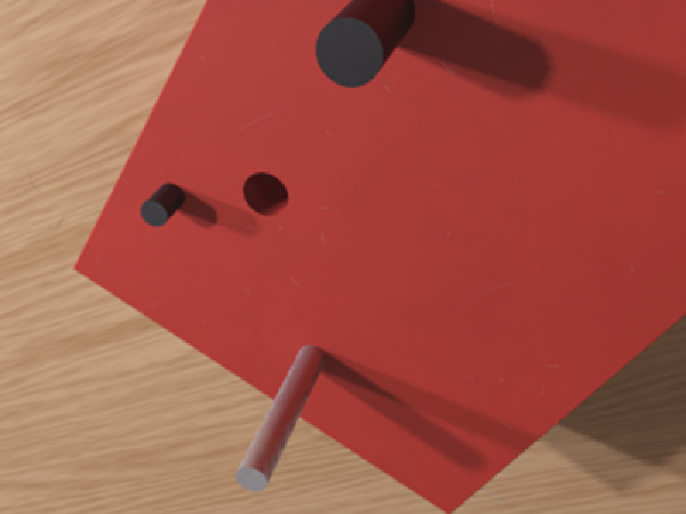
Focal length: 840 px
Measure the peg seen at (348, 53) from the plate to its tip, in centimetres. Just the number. 3.5
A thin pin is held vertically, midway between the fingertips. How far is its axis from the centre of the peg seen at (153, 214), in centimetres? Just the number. 9.0
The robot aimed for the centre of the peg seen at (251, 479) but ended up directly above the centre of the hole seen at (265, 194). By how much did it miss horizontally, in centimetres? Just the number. 5.6
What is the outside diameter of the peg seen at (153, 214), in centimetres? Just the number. 0.8
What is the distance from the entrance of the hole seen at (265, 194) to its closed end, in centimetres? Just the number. 1.4
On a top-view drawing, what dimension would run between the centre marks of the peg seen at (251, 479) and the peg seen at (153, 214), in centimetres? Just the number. 6.6
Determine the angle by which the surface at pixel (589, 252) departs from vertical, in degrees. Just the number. 90
